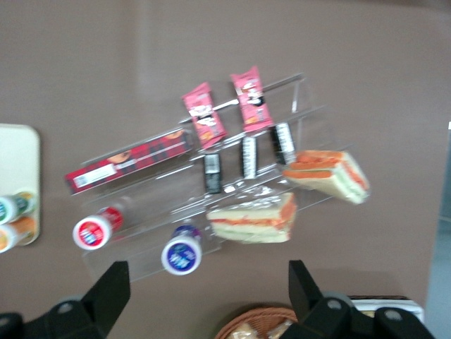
[request] Would the sandwich need to be nudged right or left to be horizontally centred in the image?
[reply] left
[request] Which side of the frame must the paler wedge be shifted toward so it is in line with the gripper?
[reply] left
[request] After the gripper moves 0.19 m in its pointing direction, are the fingertips beyond the point level with the paler wedge? Yes or no?
[reply] No.
[request] Would 0.46 m of travel straight ahead put the fingertips short of the sandwich? Yes or no?
[reply] No.
